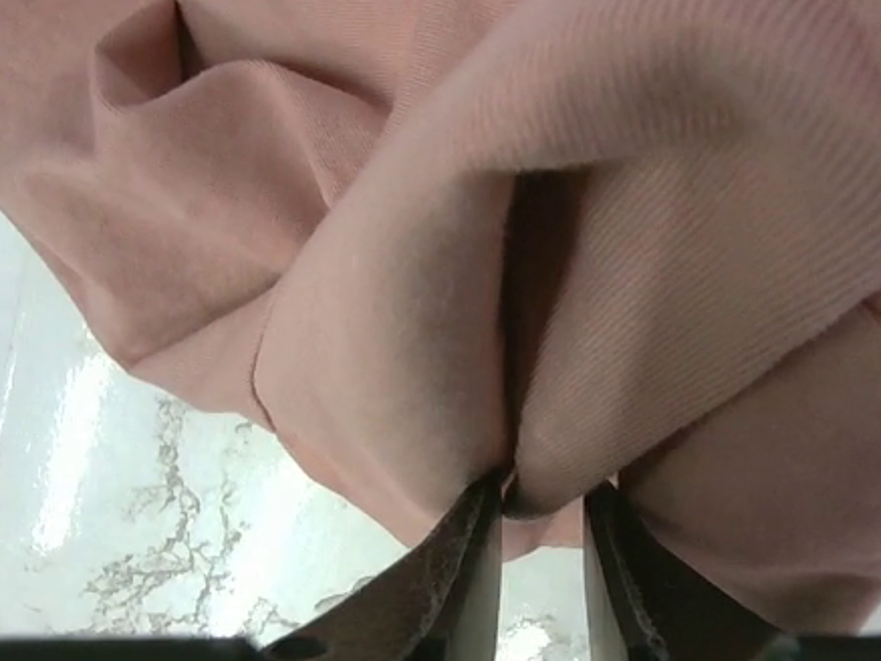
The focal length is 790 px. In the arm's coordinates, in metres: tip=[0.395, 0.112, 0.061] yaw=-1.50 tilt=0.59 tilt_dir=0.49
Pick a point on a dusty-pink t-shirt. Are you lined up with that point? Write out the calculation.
Dusty-pink t-shirt: at (757, 123)
Going straight down, the gripper lands at: (540, 496)
Offset right in the image ≈ 0.035 m
Offset up in the image ≈ 0.067 m
Image right, in the arm's axes = (cos(yaw), sin(yaw)) = (cos(-1.50), sin(-1.50)) = (0.071, -0.997)
Image up, in the arm's axes = (-sin(yaw), cos(yaw)) = (0.997, 0.071)
Move = offset right × image right + offset up × image up = 0.035 × (0.071, -0.997) + 0.067 × (0.997, 0.071) = (0.069, -0.030) m
Target = tip + move = (0.395, 0.112) + (0.069, -0.030) = (0.464, 0.082) m
Distance to move = √(0.069² + (-0.030)²) = 0.075 m
Lined up (within 0.02 m)? 0.075 ≥ 0.02, so no
